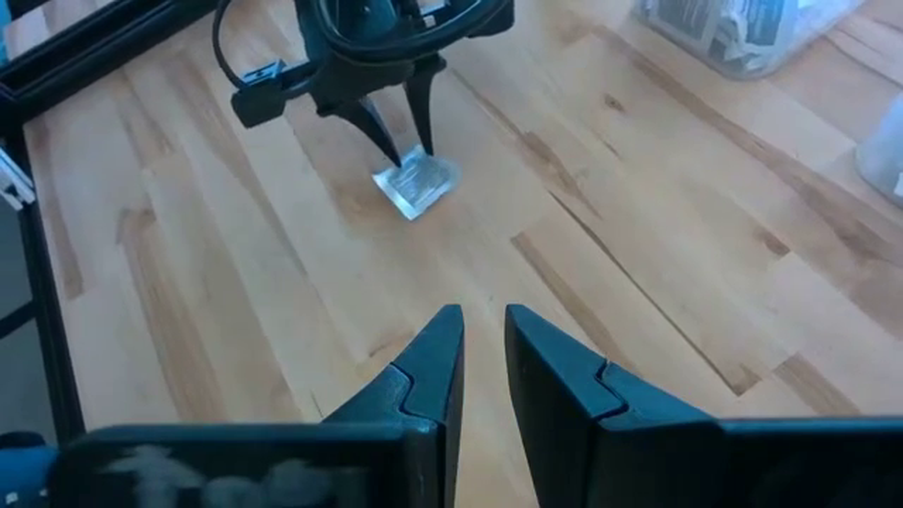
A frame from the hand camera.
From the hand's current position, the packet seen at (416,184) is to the left.
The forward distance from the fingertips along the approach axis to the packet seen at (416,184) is 246 mm.
